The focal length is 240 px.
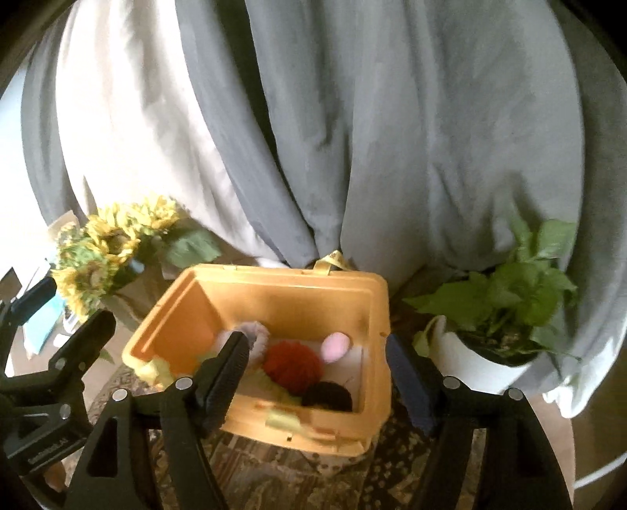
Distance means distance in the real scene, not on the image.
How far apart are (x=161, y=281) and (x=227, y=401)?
0.356 m

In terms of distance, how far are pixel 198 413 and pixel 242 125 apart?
0.967ft

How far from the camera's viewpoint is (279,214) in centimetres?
33.5

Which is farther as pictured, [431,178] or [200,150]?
[200,150]

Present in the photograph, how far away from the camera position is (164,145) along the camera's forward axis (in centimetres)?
29.8

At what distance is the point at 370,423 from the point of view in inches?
6.07

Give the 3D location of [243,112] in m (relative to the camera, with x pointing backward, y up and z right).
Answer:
(-0.237, 0.188, -0.088)

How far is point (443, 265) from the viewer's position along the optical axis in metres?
0.386

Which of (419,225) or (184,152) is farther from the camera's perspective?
(184,152)

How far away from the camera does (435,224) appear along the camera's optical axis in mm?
344

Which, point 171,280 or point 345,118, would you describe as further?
point 171,280

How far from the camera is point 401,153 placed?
217 millimetres

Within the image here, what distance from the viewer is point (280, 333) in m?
0.378

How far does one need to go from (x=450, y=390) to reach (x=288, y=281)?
26.4cm

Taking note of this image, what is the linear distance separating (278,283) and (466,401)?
0.279 m

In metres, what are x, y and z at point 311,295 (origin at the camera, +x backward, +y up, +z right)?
(-0.318, -0.035, -0.007)

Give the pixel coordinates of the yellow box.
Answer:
(365,306)

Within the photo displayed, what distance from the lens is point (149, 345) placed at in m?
0.237
